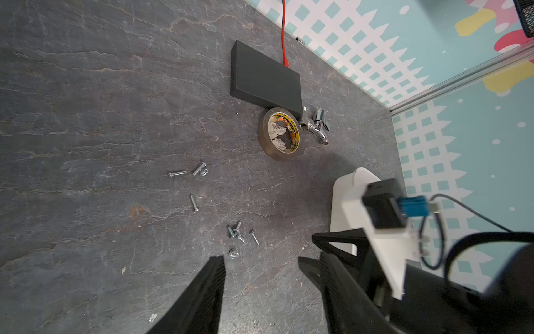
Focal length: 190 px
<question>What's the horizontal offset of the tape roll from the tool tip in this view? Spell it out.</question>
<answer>right two centimetres</answer>
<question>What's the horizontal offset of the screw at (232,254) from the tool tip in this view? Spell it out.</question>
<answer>left five centimetres</answer>
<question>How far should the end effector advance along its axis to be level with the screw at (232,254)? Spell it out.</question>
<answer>twelve centimetres</answer>
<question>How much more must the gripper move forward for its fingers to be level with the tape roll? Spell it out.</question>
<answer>thirty centimetres</answer>
